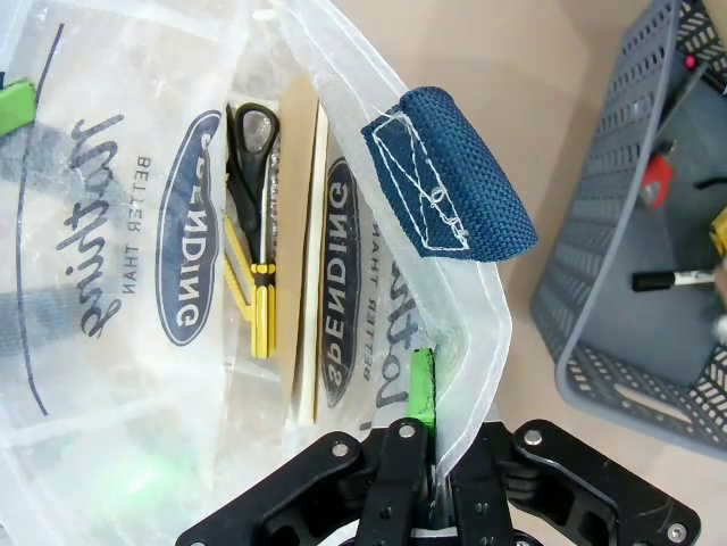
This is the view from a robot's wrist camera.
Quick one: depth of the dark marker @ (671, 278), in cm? ~26.1 cm.
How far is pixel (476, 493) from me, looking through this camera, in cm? ~7.9 cm.
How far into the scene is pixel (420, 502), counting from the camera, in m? ~0.087 m.
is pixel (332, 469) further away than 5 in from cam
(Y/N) N.
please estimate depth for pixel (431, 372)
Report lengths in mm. ~127 mm.
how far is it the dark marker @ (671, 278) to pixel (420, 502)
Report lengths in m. ~0.297 m.
